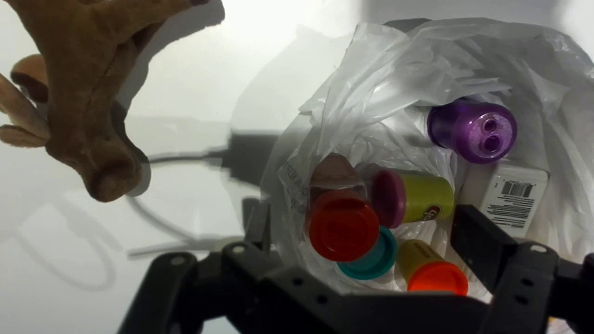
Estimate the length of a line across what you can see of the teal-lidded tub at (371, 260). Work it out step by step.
Physical size ~ 4.8 cm
Edges: (350, 277), (395, 240)
Size in pixels = sqrt((395 - 350)**2 + (277 - 240)**2) = 58 px
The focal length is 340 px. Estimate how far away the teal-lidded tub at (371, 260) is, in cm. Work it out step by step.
Distance from the camera = focal length * physical size / size in pixels = 340 * 4.8 / 58 = 28.1 cm
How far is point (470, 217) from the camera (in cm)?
14.3
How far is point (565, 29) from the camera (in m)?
0.285
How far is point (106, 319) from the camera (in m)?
0.342
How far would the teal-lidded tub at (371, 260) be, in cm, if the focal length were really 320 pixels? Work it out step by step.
Distance from the camera = focal length * physical size / size in pixels = 320 * 4.8 / 58 = 26.5 cm
